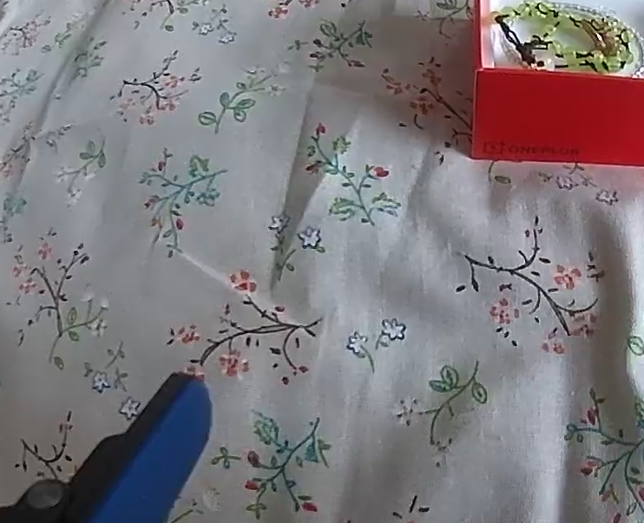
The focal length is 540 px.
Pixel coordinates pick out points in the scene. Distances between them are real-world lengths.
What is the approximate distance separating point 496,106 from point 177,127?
0.15 m

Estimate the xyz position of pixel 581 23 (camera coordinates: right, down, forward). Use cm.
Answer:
(10.8, -10.3, 19.3)

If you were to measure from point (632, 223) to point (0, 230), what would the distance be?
1.062ft

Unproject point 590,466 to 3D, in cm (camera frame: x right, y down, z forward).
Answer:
(9.1, 7.4, 16.1)

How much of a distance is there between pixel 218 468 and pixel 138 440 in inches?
4.24

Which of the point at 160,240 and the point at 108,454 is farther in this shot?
the point at 160,240

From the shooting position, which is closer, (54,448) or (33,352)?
(54,448)

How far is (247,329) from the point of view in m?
0.20

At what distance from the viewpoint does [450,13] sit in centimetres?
25.6

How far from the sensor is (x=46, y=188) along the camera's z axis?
270mm

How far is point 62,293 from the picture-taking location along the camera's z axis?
0.23m

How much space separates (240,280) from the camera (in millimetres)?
216

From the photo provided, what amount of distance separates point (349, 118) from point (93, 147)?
0.14 m

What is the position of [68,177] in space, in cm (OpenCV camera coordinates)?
(-14.1, -4.3, 26.8)

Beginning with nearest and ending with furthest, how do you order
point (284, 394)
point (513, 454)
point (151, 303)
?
point (513, 454) → point (284, 394) → point (151, 303)

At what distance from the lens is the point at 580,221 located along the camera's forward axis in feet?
0.64

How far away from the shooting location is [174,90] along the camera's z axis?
10.46 inches

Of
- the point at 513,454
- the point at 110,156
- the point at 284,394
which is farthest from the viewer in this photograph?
the point at 110,156

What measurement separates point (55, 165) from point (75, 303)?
94mm

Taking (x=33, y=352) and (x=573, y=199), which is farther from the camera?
(x=33, y=352)

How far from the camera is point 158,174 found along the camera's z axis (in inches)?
9.74

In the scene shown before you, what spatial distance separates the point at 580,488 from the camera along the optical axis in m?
0.16

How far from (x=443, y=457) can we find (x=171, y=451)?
109 millimetres
